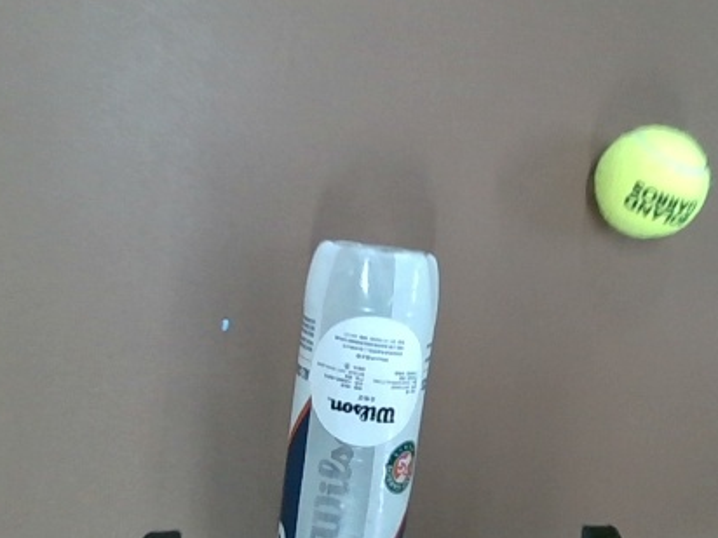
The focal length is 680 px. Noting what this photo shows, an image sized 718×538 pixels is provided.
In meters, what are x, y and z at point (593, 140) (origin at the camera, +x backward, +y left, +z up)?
(-0.436, -0.155, 0.085)

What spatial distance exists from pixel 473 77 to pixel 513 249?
0.11m

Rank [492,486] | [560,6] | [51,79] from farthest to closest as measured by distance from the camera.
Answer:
[492,486]
[560,6]
[51,79]

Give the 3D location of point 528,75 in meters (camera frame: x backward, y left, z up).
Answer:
(-0.424, -0.108, 0.123)

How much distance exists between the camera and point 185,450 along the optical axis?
0.41 m

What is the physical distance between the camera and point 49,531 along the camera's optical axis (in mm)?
407

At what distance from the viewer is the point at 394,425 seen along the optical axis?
0.36 metres

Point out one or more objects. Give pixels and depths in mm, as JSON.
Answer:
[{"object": "tennis can", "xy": [356, 437], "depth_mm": 358}]

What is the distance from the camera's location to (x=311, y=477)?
14.36 inches

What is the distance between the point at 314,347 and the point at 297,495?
83mm

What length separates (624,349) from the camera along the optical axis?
45.6cm

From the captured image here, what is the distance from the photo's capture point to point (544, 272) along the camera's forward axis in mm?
440

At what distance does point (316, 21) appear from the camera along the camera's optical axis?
15.76 inches

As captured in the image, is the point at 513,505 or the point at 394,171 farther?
the point at 513,505

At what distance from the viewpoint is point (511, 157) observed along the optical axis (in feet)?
1.41

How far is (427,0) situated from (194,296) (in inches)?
8.87

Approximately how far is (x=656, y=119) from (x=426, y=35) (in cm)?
16.8

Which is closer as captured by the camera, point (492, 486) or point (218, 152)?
point (218, 152)
